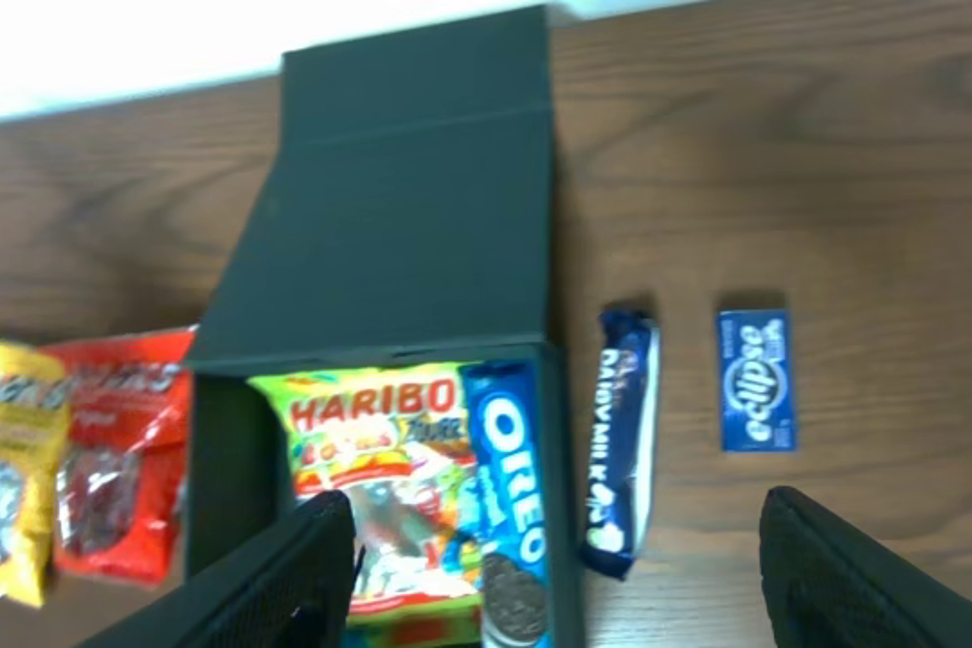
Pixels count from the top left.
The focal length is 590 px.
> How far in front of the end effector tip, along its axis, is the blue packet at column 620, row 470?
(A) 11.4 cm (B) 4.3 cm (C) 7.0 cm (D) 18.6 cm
(D)
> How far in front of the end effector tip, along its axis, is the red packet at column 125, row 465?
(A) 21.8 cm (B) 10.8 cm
(A)
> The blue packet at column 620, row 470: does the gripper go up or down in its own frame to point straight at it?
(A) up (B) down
(B)
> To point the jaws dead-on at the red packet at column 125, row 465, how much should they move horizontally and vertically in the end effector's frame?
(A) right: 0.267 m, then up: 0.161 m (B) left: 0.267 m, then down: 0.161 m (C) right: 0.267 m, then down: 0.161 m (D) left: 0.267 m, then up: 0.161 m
(B)
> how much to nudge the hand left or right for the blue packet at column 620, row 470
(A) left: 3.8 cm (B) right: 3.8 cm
(B)
